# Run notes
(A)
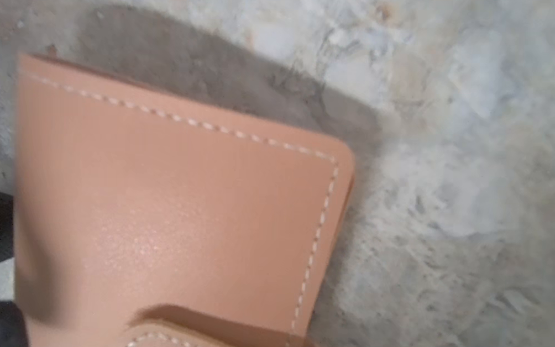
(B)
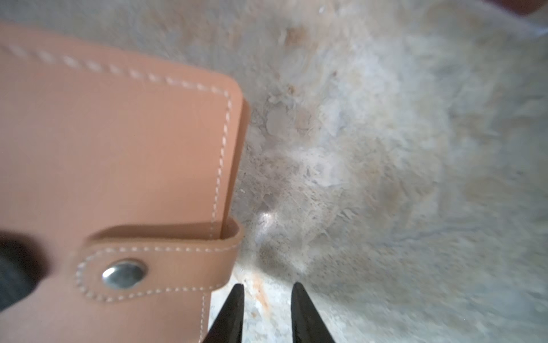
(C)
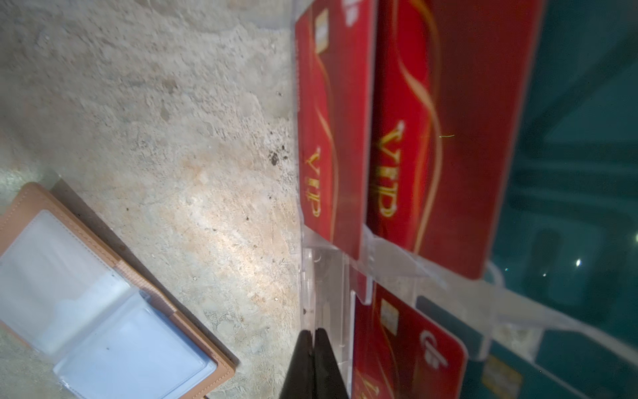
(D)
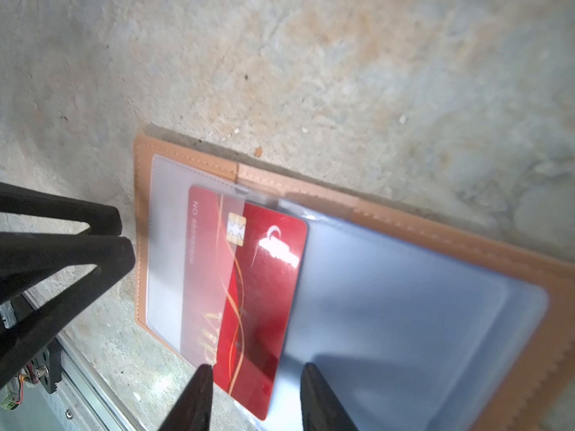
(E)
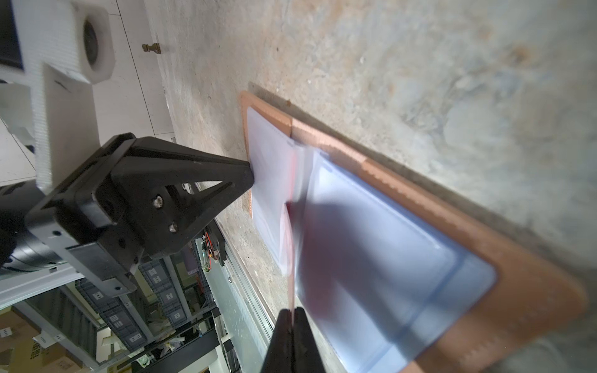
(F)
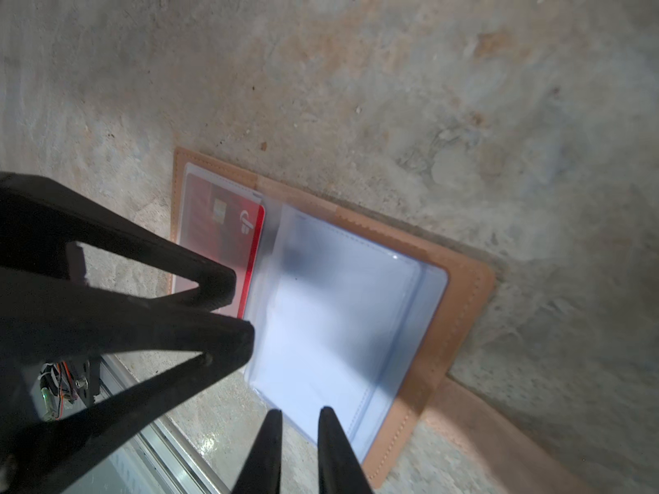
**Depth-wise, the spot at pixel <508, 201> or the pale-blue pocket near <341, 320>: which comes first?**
The spot at pixel <508, 201> is closer.

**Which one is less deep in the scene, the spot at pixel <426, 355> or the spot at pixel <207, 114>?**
The spot at pixel <426, 355> is nearer the lens.

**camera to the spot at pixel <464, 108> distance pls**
Depth: 10cm.

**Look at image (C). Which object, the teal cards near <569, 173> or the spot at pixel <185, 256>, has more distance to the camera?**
The spot at pixel <185, 256> is further away.

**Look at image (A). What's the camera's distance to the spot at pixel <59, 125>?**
7cm or so.

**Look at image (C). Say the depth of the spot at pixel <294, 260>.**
Around 14cm.

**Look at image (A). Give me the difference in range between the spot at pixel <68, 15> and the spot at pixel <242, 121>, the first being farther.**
By about 3cm.

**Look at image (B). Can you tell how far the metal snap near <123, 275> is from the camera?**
Depth: 6cm.

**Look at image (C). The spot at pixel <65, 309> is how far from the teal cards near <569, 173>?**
24cm

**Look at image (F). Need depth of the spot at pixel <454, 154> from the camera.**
Maybe 10cm.

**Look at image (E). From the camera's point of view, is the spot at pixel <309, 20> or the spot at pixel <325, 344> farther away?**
The spot at pixel <325, 344> lies farther out.

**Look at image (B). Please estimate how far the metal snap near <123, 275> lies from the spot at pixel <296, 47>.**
Close to 10cm.

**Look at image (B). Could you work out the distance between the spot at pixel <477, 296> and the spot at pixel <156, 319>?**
My estimate is 13cm.

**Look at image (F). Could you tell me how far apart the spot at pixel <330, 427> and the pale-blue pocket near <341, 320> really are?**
Somewhere around 5cm.

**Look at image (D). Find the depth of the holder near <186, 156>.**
Maybe 11cm.

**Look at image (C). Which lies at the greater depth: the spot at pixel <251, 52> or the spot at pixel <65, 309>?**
The spot at pixel <65, 309> is the farther one.

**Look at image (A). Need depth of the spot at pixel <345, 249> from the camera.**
Somewhere near 8cm.

